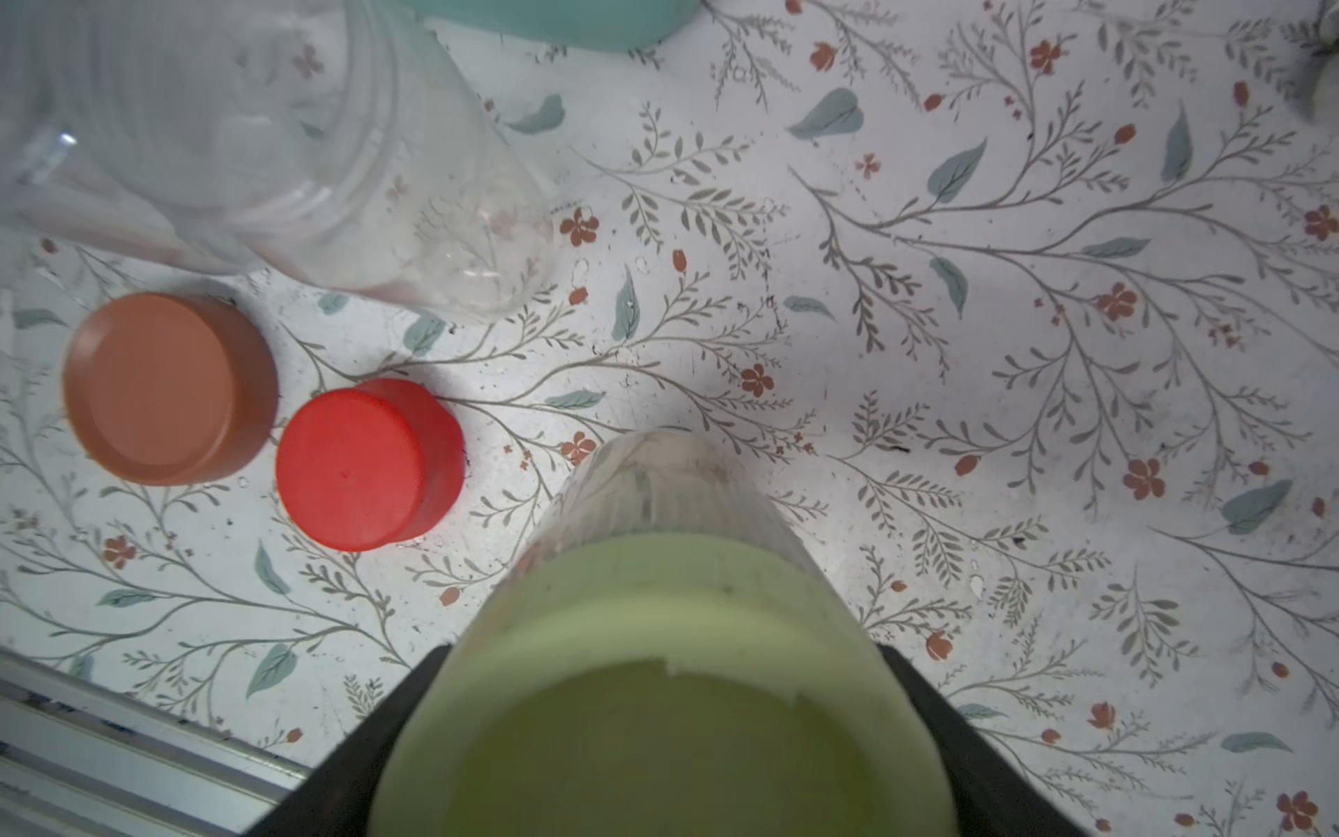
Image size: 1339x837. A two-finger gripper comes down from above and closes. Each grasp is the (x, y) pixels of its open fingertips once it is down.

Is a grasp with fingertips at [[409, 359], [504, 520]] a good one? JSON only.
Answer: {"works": false, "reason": "slips"}

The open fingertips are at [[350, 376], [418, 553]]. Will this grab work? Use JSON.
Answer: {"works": true}

